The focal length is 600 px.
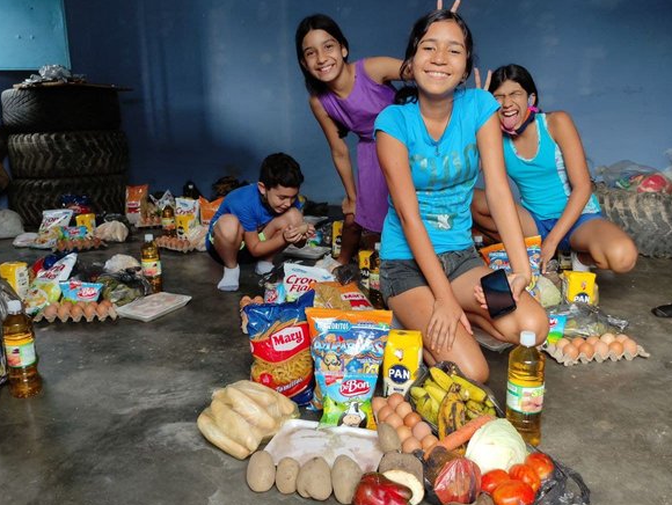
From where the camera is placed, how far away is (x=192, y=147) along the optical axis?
614 cm

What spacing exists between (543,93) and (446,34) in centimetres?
328

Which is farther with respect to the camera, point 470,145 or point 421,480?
point 470,145

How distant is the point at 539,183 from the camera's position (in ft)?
10.3

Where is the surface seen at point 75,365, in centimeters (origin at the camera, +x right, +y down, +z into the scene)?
(-107, 46, 248)

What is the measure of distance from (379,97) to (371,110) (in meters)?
0.07

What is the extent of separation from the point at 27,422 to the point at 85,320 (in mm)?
992

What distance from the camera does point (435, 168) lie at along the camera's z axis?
222 cm

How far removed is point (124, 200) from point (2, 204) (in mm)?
1099

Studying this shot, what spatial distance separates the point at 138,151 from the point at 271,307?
4.77m

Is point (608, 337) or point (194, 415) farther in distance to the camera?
point (608, 337)

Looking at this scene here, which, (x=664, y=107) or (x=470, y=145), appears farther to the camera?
(x=664, y=107)

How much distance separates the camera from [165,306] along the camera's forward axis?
121 inches

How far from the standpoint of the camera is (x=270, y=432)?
186 centimetres

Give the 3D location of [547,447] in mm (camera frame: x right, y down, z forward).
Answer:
(641, 592, 1818)

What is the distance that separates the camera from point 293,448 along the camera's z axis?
1.77 metres

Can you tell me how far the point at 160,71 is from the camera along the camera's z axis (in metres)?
6.09

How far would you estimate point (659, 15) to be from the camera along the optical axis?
4.51 m

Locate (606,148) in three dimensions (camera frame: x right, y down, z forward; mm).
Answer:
(2190, -839, 4844)

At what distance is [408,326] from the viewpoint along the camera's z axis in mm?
2258

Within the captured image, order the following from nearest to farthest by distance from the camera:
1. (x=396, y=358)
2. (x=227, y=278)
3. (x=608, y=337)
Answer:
1. (x=396, y=358)
2. (x=608, y=337)
3. (x=227, y=278)

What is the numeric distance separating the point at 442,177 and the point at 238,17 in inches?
166

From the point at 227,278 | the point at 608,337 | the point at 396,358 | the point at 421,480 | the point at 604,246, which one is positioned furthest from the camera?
the point at 227,278
